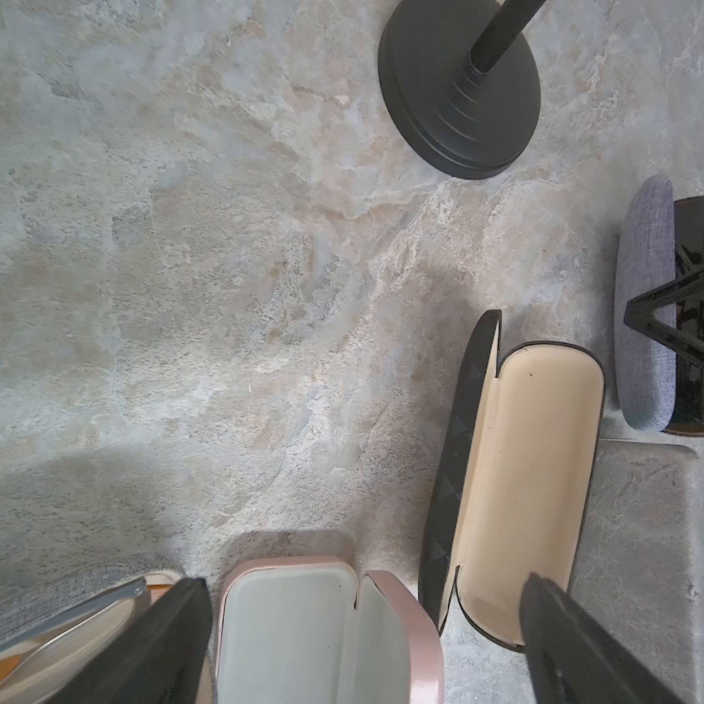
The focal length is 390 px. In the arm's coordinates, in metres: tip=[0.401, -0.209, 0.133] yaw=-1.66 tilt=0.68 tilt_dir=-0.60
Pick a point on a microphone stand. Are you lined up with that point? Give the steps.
Microphone stand: pixel (460, 92)
Going straight down, the gripper lands at: (283, 498)
Gap right in the image ≈ 0.099 m
Gap up in the image ≈ 0.223 m
Image right, in the arm's axes = (cos(yaw), sin(yaw)) = (cos(-1.66), sin(-1.66)) = (-0.089, -0.996)
Image up, in the arm's axes = (-sin(yaw), cos(yaw)) = (0.996, -0.089)
Move = gap right · image right + gap up · image up = 0.099 · (-0.089, -0.996) + 0.223 · (0.996, -0.089) = (0.213, -0.118) m
New position = tip + move = (0.401, -0.209) + (0.213, -0.118) = (0.614, -0.327) m
Distance to move = √(0.213² + (-0.118)²) = 0.244 m
Lined up (within 0.02 m)? 0.244 ≥ 0.02, so no
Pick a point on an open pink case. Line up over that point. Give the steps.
Open pink case: pixel (288, 628)
Going straight down, the gripper lands at: (283, 498)
Gap right in the image ≈ 0.004 m
Gap up in the image ≈ -0.059 m
Image right, in the arm's axes = (cos(yaw), sin(yaw)) = (cos(-1.66), sin(-1.66)) = (-0.089, -0.996)
Image up, in the arm's axes = (-sin(yaw), cos(yaw)) = (0.996, -0.089)
Move = gap right · image right + gap up · image up = 0.004 · (-0.089, -0.996) + (-0.059) · (0.996, -0.089) = (-0.059, 0.001) m
New position = tip + move = (0.401, -0.209) + (-0.059, 0.001) = (0.342, -0.208) m
Distance to move = √((-0.059)² + 0.001²) = 0.059 m
Lined up before the move (within 0.02 m)? 0.059 ≥ 0.02, so no
